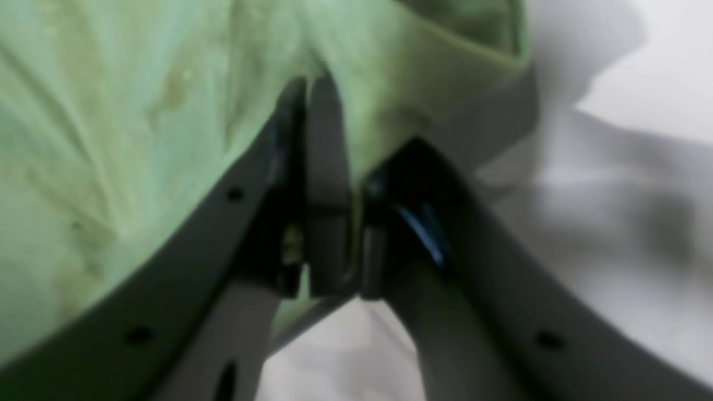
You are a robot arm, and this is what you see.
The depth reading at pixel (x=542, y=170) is 5.1 in.
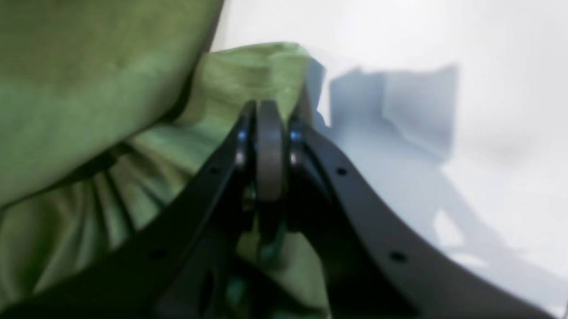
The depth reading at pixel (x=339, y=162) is 3.4 in.
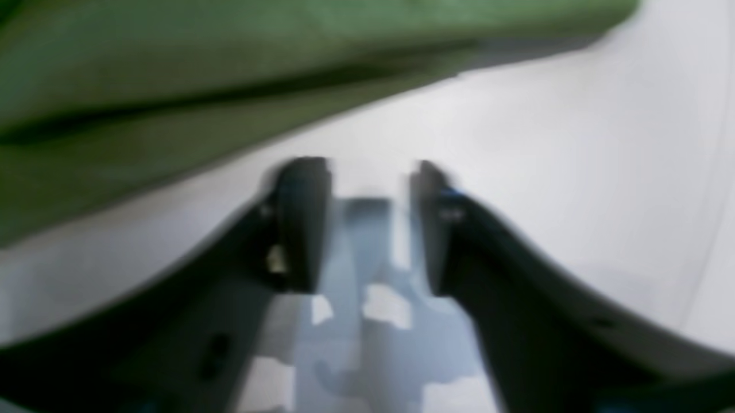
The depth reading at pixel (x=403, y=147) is 5.3 in.
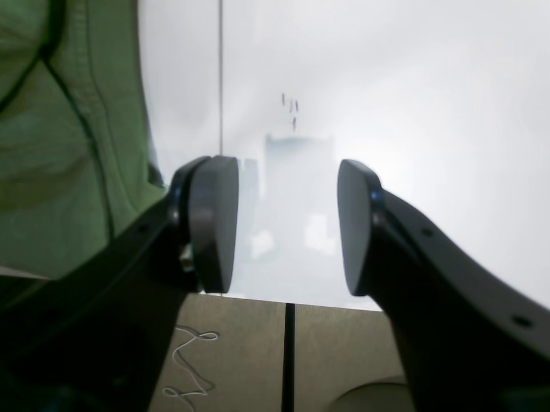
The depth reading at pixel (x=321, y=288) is 7.8 in.
